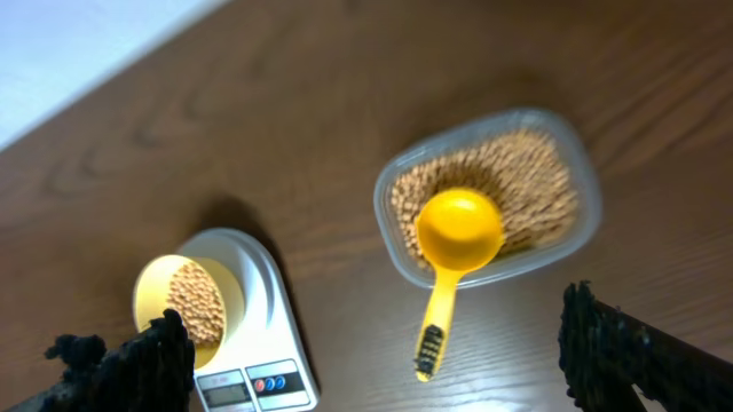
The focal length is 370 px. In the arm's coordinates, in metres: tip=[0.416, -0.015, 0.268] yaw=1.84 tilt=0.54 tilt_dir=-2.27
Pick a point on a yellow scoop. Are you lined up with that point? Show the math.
Yellow scoop: at (459, 219)
Where the gripper would land: (451, 250)
Gap right in the picture ≈ 0.007 m
Gap up in the picture ≈ 0.025 m
Picture right, in the arm's axes = (cos(yaw), sin(yaw)) = (cos(1.84), sin(1.84)) = (-0.266, 0.964)
Picture up, in the arm's axes = (-sin(yaw), cos(yaw)) = (-0.964, -0.266)
Move = gap right × picture right + gap up × picture up = 0.007 × (-0.266, 0.964) + 0.025 × (-0.964, -0.266) = (-0.026, 0.000) m
Goal = tip + move = (0.416, -0.015) + (-0.026, 0.000) = (0.390, -0.015) m
Distance to move = √((-0.026)² + 0.000²) = 0.026 m
Lined up (within 0.02 m)? 0.026 ≥ 0.02, so no
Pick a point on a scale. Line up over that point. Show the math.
Scale: at (255, 379)
Where the gripper would land: (451, 250)
Gap right in the picture ≈ -0.220 m
Gap up in the picture ≈ -0.161 m
Picture right, in the arm's axes = (cos(yaw), sin(yaw)) = (cos(1.84), sin(1.84)) = (-0.266, 0.964)
Picture up, in the arm's axes = (-sin(yaw), cos(yaw)) = (-0.964, -0.266)
Move = gap right × picture right + gap up × picture up = -0.220 × (-0.266, 0.964) + (-0.161) × (-0.964, -0.266) = (0.214, -0.169) m
Goal = tip + move = (0.416, -0.015) + (0.214, -0.169) = (0.630, -0.184) m
Distance to move = √(0.214² + (-0.169)²) = 0.273 m
Already lined up (within 0.02 m)? 0.273 ≥ 0.02, so no
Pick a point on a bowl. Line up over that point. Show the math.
Bowl: at (156, 275)
Where the gripper would land: (451, 250)
Gap right in the picture ≈ -0.306 m
Gap up in the picture ≈ -0.039 m
Picture right, in the arm's axes = (cos(yaw), sin(yaw)) = (cos(1.84), sin(1.84)) = (-0.266, 0.964)
Picture up, in the arm's axes = (-sin(yaw), cos(yaw)) = (-0.964, -0.266)
Move = gap right × picture right + gap up × picture up = -0.306 × (-0.266, 0.964) + (-0.039) × (-0.964, -0.266) = (0.119, -0.285) m
Goal = tip + move = (0.416, -0.015) + (0.119, -0.285) = (0.535, -0.300) m
Distance to move = √(0.119² + (-0.285)²) = 0.309 m
Already lined up (within 0.02 m)? 0.309 ≥ 0.02, so no
